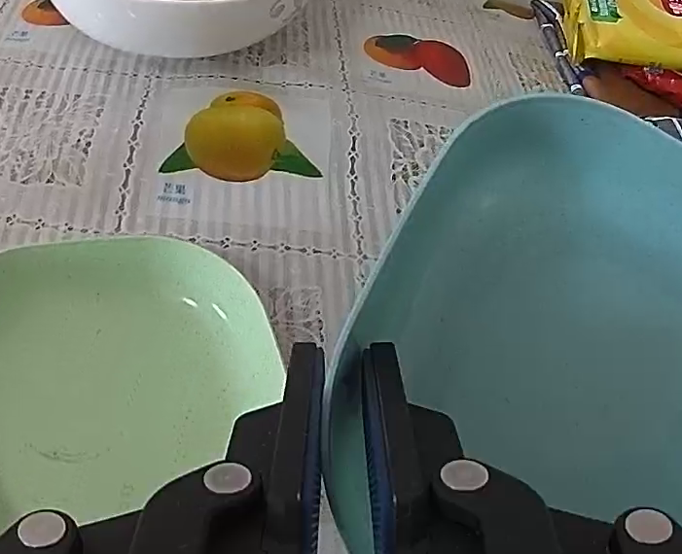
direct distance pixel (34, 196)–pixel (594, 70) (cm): 43.3
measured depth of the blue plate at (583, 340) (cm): 15.9
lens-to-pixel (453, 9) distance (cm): 46.6
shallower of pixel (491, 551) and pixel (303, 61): pixel (491, 551)
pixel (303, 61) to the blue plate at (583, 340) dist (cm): 28.3
